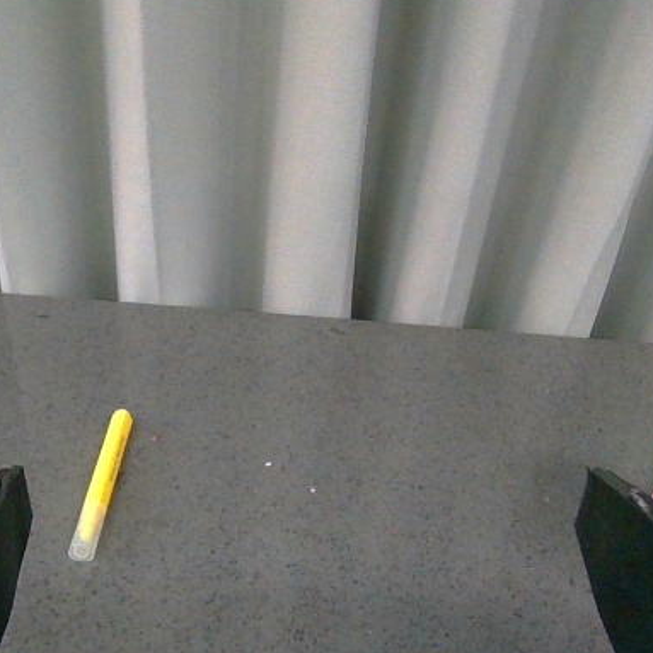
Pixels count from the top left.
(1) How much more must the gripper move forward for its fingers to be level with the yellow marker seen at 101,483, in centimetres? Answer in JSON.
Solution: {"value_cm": 26.7}
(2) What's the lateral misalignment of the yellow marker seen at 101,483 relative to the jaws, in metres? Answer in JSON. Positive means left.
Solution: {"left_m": 0.096}
